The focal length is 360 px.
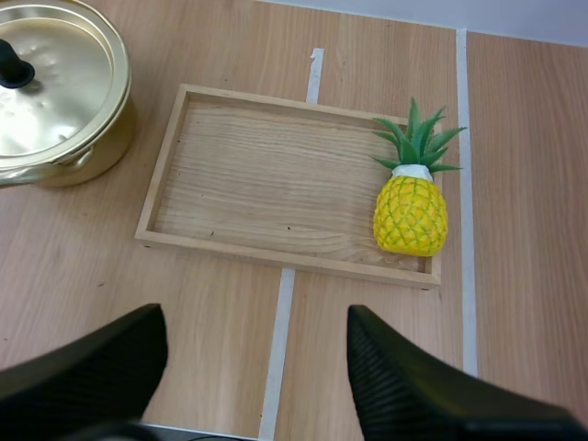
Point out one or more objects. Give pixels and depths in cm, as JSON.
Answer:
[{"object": "tray", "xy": [266, 175], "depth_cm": 34.1}, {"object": "pineapple", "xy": [410, 214], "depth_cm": 27.6}, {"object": "pot", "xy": [55, 91], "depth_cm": 28.1}]

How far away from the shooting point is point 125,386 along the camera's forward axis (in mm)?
95

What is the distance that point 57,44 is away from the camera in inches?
11.66

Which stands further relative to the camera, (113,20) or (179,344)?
(113,20)

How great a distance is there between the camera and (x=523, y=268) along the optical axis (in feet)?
1.10

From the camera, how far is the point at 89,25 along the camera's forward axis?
0.997ft

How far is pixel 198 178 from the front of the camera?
33.6cm

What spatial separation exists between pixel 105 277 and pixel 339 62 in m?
0.32

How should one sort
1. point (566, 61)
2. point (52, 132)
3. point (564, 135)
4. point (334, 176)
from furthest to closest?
point (566, 61) → point (564, 135) → point (334, 176) → point (52, 132)

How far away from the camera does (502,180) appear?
36.2 centimetres

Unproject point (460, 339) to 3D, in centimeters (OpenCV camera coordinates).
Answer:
(14.4, 10.2, 31.2)

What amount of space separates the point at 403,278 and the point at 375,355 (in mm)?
224

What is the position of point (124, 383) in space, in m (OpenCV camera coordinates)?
(-0.046, 0.043, 0.095)

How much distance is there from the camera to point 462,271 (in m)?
0.33

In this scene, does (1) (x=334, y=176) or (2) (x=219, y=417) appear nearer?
(2) (x=219, y=417)

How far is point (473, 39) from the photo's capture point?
1.366ft

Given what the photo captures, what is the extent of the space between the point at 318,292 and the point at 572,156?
308mm

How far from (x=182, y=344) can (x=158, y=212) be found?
117 mm
